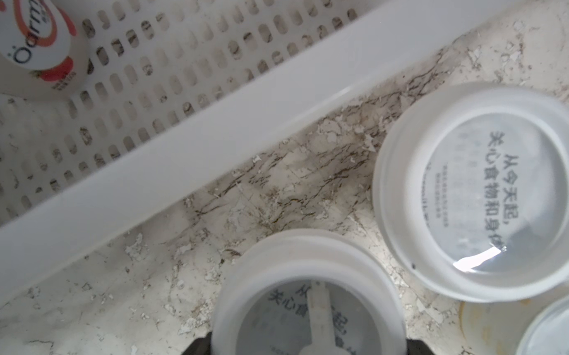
(1) Along the viewing direction, how far away is the spot at pixel (552,162)?
Options: 0.05 meters | 0.08 meters
Solution: 0.08 meters
(2) Checking: how far is the spot at pixel (522,215) from the spot at pixel (543,155)? Round it.
Solution: 0.02 meters.
(3) distance from camera to the spot at pixel (558,203)?
Options: 0.04 meters | 0.08 meters
Solution: 0.08 meters
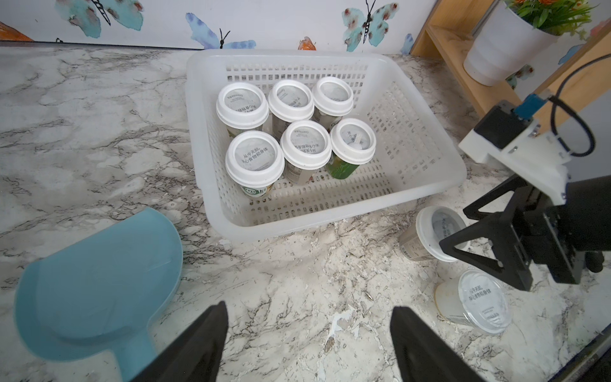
(4) Along the viewing direction, how far away is the spot at pixel (107,252)?
Options: 0.25 meters | 0.13 meters | 0.06 meters | 0.51 meters
Solution: 0.25 meters
(5) Checking: how far is the spot at pixel (195,367) from the spot at pixel (265,245)?
Options: 0.23 meters | 0.04 meters | 0.13 meters | 0.07 meters
Solution: 0.23 meters
(6) distance from camera to the spot at pixel (515,119)?
Options: 0.08 meters | 0.41 meters | 0.88 meters | 0.19 meters
Solution: 0.19 meters
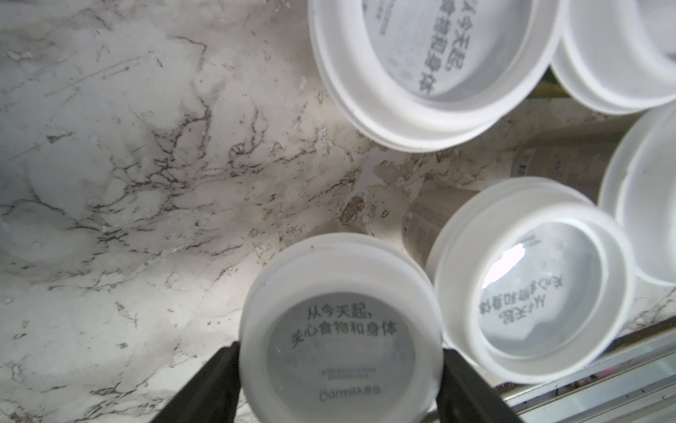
(7) Along the viewing direction, how far away is the spot at pixel (57,368)?
Options: 0.31 meters | 0.15 meters
Solution: 0.15 meters
(8) Checking: how far is the spot at pixel (433,391) from the spot at pixel (474,210)?
Options: 0.11 meters | 0.01 meters | 0.02 meters | 0.05 meters
Solution: 0.05 meters
(9) distance from camera to the spot at pixel (505,140)?
Options: 0.09 meters | 0.16 meters
Solution: 0.16 meters
